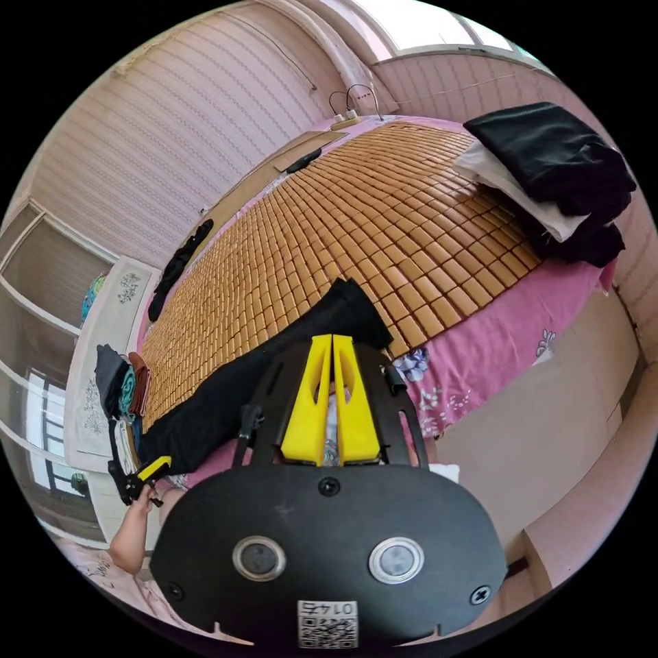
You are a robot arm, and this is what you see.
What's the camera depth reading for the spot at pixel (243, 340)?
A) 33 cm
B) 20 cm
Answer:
A) 33 cm
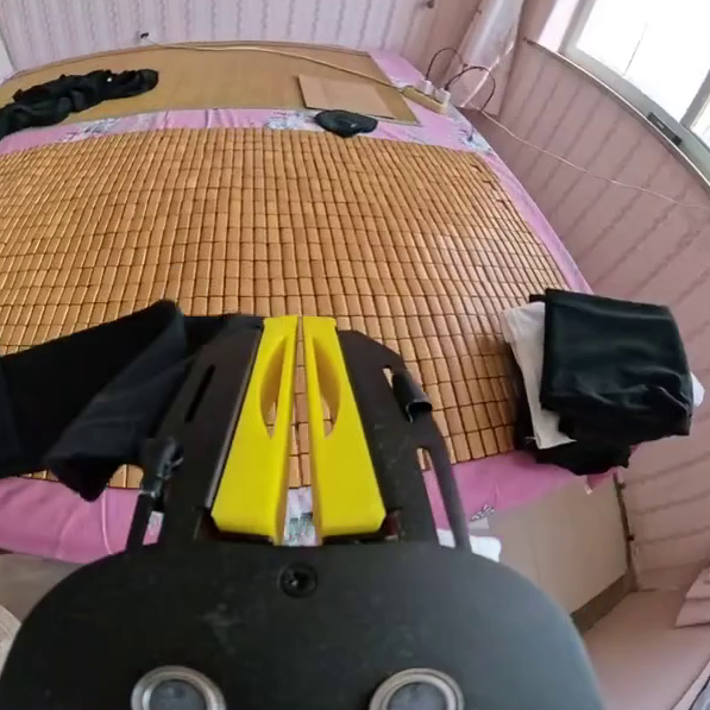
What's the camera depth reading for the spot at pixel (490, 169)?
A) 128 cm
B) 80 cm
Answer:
B) 80 cm
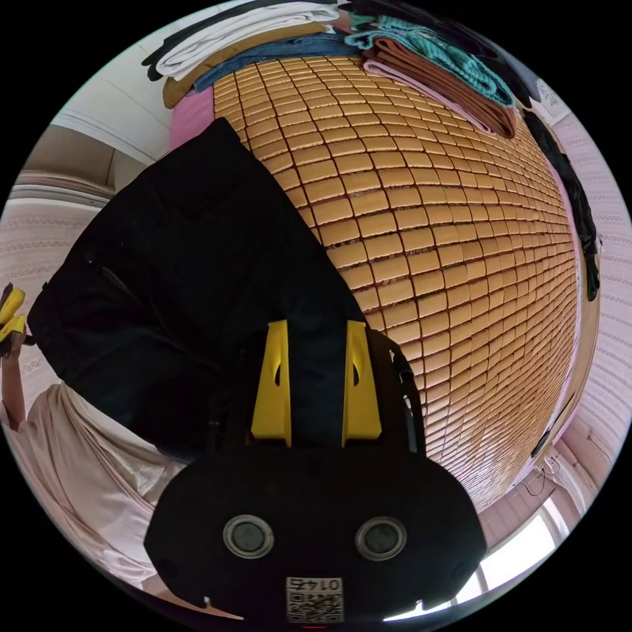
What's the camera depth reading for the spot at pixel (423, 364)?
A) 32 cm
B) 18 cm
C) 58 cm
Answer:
B) 18 cm
